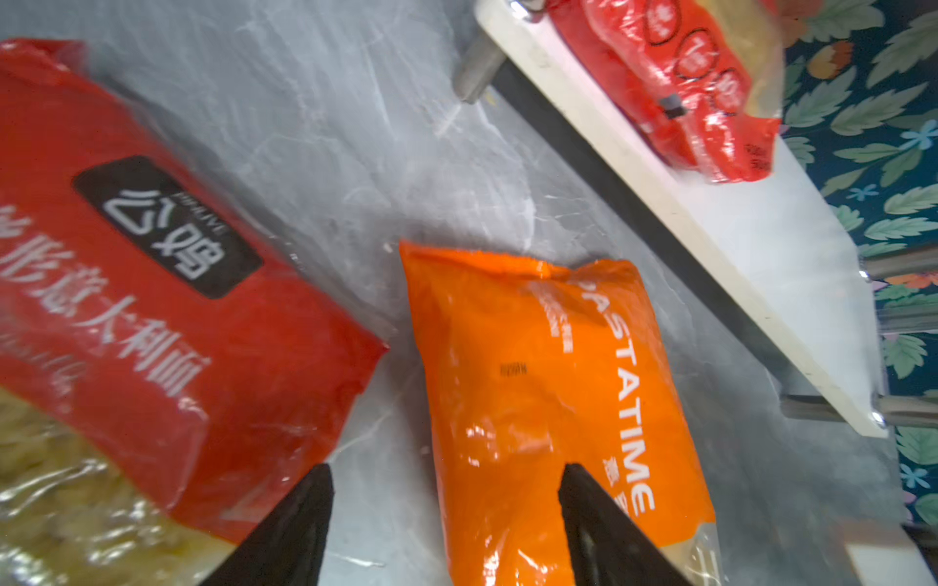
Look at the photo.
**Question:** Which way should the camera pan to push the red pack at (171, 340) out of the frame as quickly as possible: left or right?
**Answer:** right

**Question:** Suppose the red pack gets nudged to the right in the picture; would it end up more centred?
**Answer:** yes

